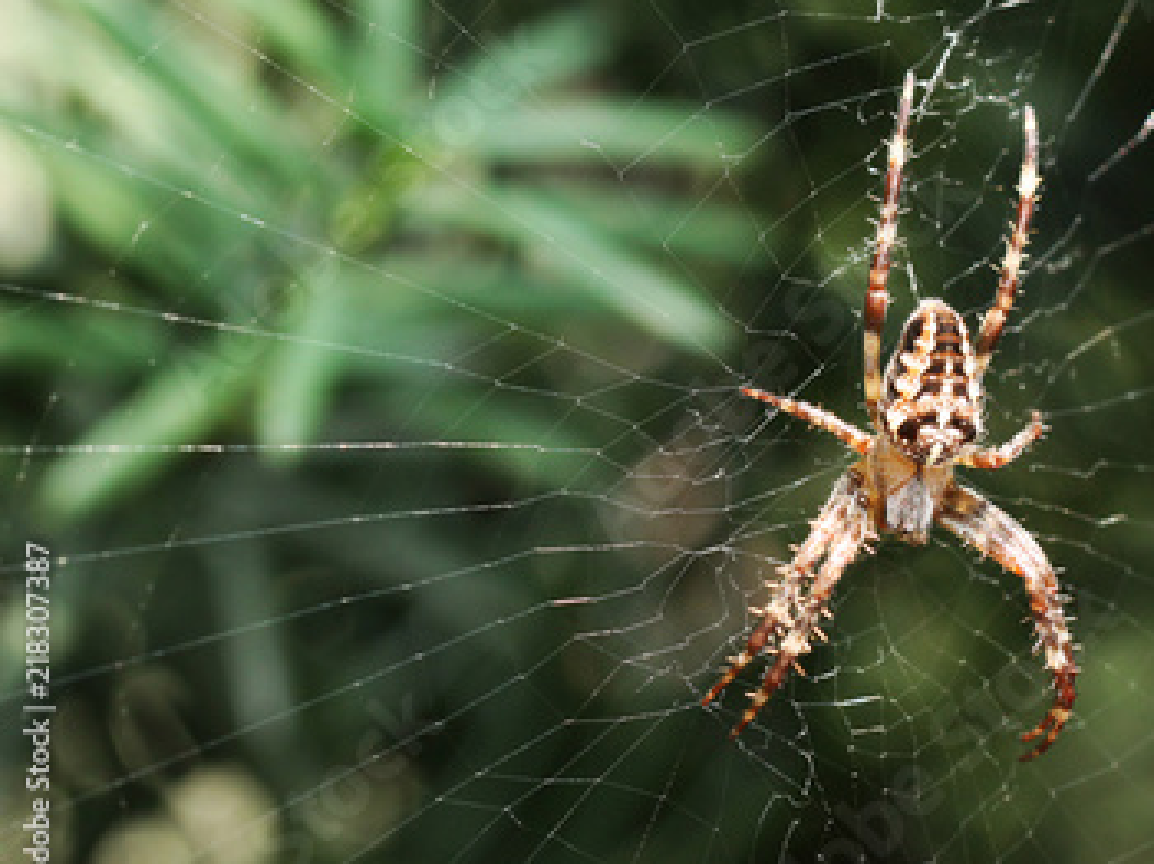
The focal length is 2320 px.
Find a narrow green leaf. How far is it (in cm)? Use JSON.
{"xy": [581, 258], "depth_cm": 15.0}
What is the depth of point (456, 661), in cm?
15.7
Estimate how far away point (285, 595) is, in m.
0.151
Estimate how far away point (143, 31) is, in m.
0.140
